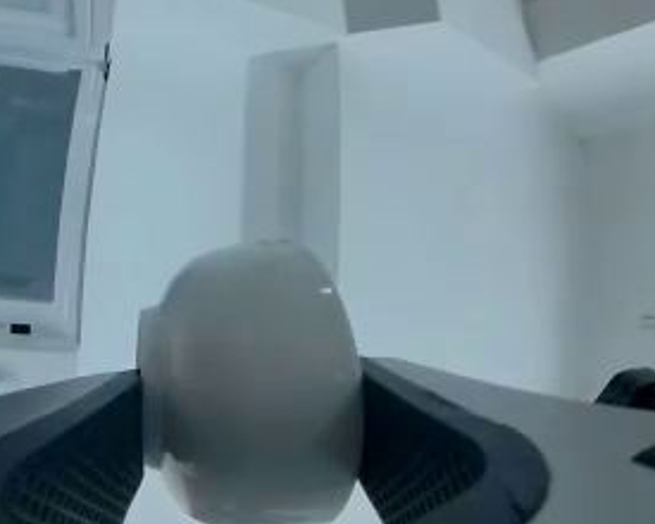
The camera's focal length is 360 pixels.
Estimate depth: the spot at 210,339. roughly 7.9 centimetres
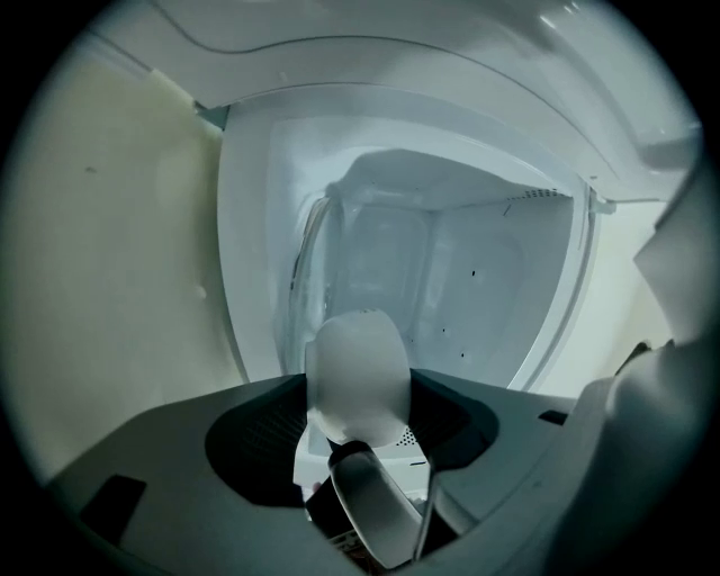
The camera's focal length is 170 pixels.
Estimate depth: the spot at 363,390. roughly 7.4 centimetres
